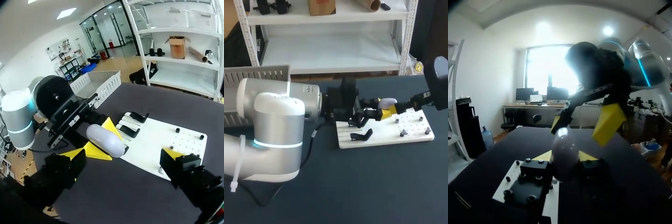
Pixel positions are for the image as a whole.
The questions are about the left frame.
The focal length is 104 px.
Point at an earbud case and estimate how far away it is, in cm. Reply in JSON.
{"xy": [105, 140], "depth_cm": 11.1}
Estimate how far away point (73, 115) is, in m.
0.165
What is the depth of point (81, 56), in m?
3.942
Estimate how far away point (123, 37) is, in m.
2.727
